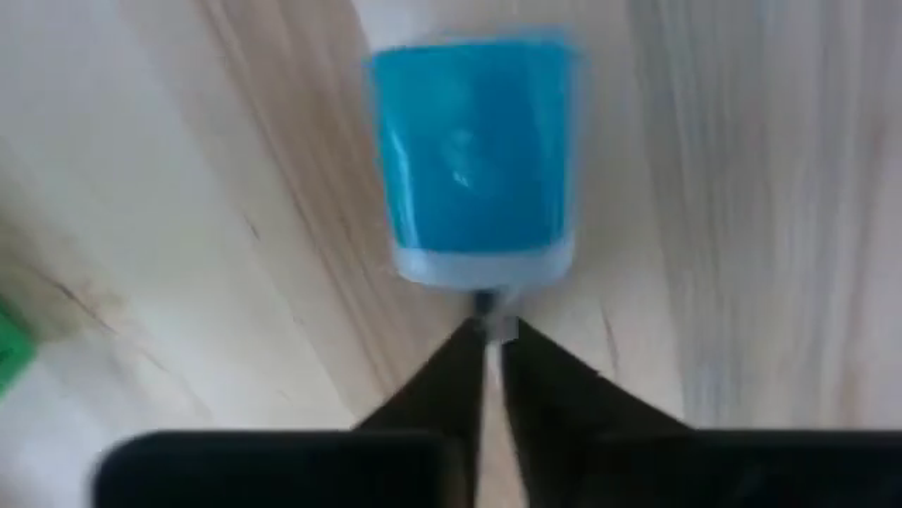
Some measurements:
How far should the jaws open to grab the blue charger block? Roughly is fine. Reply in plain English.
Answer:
About 3 cm.
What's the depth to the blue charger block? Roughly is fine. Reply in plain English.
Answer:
The camera is 8 cm from the blue charger block.
